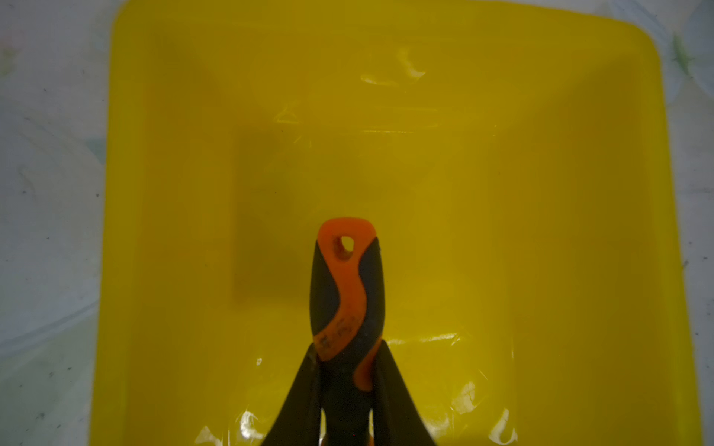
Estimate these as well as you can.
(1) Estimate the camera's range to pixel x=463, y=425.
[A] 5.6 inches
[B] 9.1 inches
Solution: A
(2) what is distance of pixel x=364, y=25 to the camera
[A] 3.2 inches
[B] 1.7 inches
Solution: A
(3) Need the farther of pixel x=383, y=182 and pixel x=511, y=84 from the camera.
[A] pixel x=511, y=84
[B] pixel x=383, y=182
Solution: B
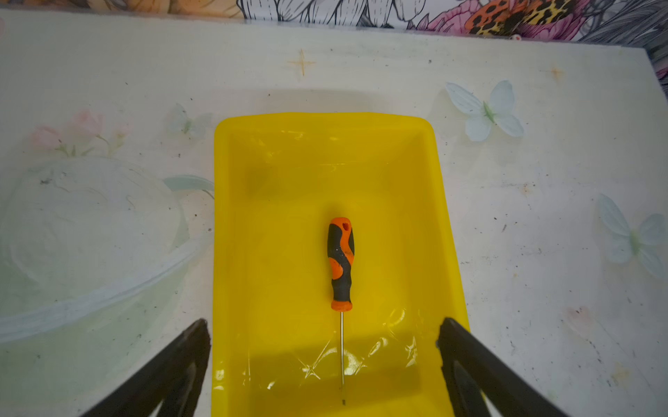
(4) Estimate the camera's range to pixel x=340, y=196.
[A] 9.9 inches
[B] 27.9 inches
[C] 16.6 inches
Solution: A
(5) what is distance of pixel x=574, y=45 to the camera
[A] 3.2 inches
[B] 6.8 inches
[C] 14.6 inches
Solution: C
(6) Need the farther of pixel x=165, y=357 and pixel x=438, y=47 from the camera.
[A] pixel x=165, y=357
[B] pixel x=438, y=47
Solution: B
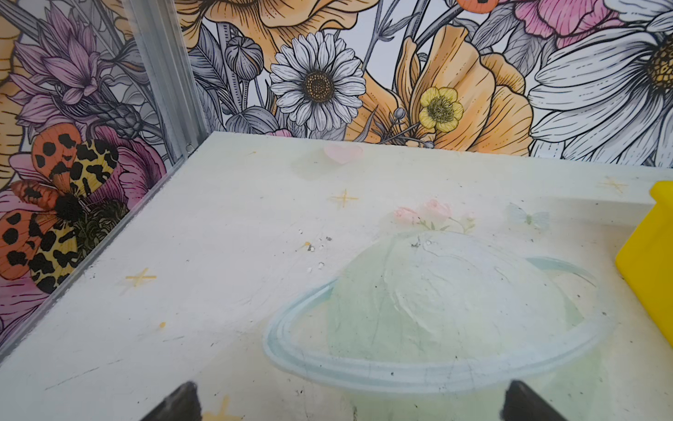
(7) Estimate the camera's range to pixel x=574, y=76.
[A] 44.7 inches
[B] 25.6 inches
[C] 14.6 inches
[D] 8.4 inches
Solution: C
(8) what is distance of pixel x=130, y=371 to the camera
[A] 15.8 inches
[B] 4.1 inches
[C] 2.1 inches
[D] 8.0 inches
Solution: D
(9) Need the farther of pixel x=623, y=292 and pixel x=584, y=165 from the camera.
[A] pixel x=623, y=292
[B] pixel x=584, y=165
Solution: B
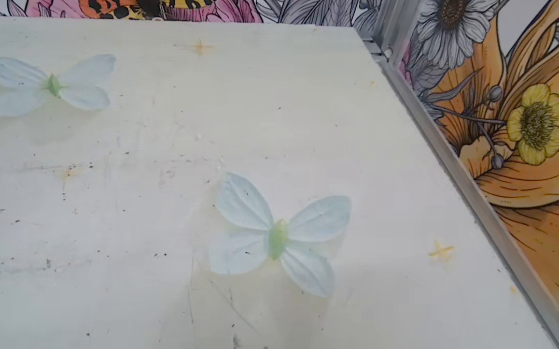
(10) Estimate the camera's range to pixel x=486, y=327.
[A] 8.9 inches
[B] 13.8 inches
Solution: A
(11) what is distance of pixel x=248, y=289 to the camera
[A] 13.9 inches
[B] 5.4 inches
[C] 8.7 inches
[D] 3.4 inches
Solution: C
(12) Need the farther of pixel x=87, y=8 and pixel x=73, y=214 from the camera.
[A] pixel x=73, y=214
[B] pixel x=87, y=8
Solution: B
